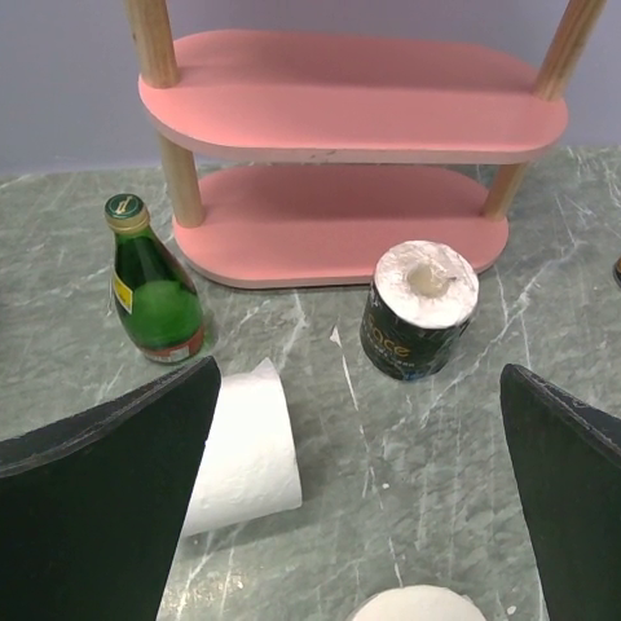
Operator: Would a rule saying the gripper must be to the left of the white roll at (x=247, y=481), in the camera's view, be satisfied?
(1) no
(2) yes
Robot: (1)
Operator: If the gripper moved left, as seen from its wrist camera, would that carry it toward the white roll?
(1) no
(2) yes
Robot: (2)
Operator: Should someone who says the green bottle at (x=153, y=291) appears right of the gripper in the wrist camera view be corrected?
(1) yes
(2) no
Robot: (1)
